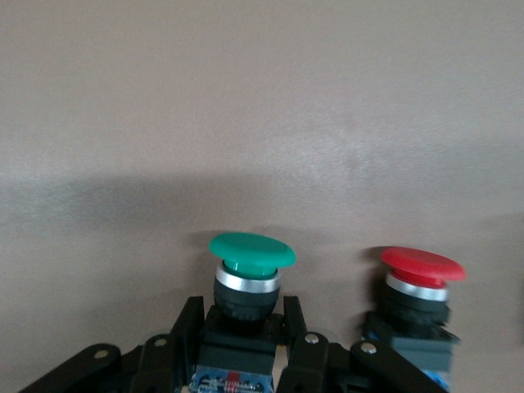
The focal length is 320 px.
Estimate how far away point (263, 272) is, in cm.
13.8
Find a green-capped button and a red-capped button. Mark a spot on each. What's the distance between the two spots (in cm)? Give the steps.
Green-capped button: pixel (251, 255), depth ≈ 13.7 cm
Red-capped button: pixel (419, 268), depth ≈ 15.0 cm
Gap across the image ≈ 8.0 cm
Depth gap = 15.0 - 13.7 = 1.3 cm
Straight-line distance = √(gap across the image² + depth gap²) = √(8.0² + 1.3²) = 8.1 cm
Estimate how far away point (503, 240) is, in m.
0.18
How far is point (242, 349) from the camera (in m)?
0.14
